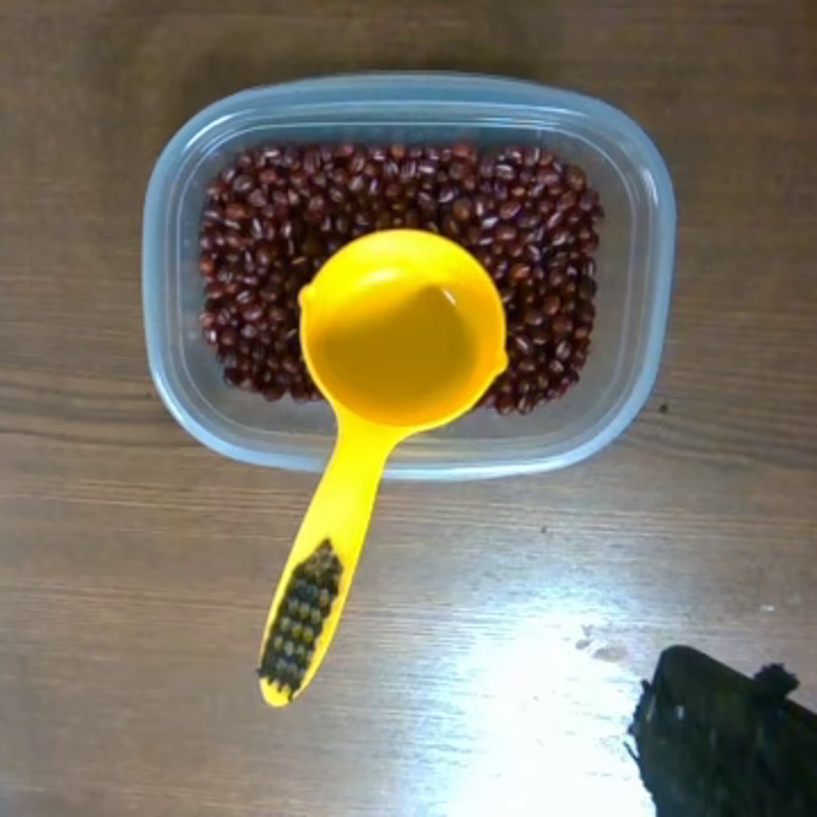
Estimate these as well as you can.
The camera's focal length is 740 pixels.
Tool tip moves 0.3 meters along its heading. Still short of the bowl at pixel (420,110) afterwards? -> no
To center the gripper on the yellow scoop at pixel (405,330), go left or right? -> right
How far left or right of the fingertips is the bowl at pixel (420,110)? -> right 0.035 meters
Is the bowl at pixel (420,110) higher or lower than the gripper's aim point in the wrist camera, and by what distance? -> up 0.061 meters
how far do I still have to push forward to be even with the yellow scoop at pixel (405,330) -> 0.157 meters
